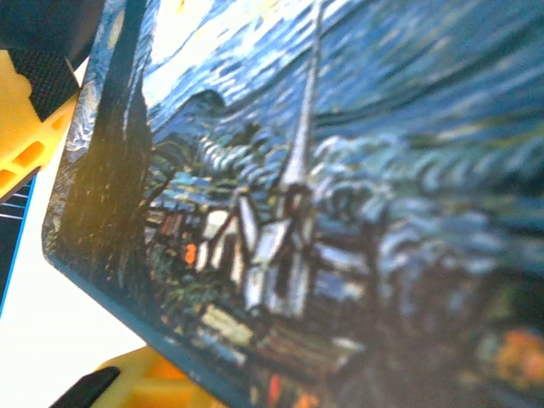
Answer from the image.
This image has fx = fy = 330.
Looking through the camera, the surface at <17, 47> is about 18.9 inches away.
Seen from the camera, the surface at <3, 236> lies at a depth of 20.7 inches.
The surface at <115, 327> is at a depth of 8.5 inches.
Looking at the surface at <76, 309> and the surface at <13, 140>, what sits nearer the lens is the surface at <13, 140>.
In this image, the surface at <32, 244> is behind the surface at <84, 363> by roughly 7.3 inches.
The estimated distance from the surface at <3, 236> to the surface at <17, 47> is 11.4 inches.
